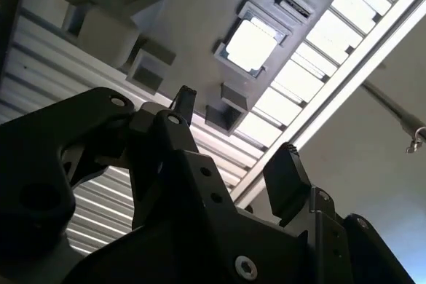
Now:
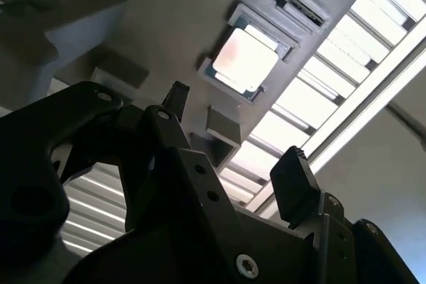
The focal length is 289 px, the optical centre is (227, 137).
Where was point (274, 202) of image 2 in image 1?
hidden
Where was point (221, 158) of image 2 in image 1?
[230, 123]
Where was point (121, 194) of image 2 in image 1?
hidden
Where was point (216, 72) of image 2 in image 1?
[228, 54]
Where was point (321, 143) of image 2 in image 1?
[311, 115]
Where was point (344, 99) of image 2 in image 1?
[329, 77]
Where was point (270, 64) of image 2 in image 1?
[270, 48]
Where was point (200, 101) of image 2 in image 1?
[215, 79]
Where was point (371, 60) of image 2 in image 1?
[349, 46]
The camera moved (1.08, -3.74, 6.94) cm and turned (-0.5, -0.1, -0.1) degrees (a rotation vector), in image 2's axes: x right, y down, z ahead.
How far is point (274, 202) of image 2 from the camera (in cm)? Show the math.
Match in image 1: hidden, so can't triangulate
Depth: about 33.4 cm
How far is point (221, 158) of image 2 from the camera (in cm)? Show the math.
Match in image 1: (230, 123)
Lens distortion: small
Corrected for the turn = (230, 123) rotated by (0.5, 0.1, 0.1) degrees = (231, 120)
Disparity in y = 120 - 158 = -38 px
Pixels from centre = 120 - 137 = -17 px
Depth = (focal length * move down - pixels from centre * move ahead) / disparity = (289 * (-3.74) - (-17) * 6.94) / (-38) = (-1080.86 - (-117.98)) / (-38) = -962.88 / (-38) = 25.3 cm
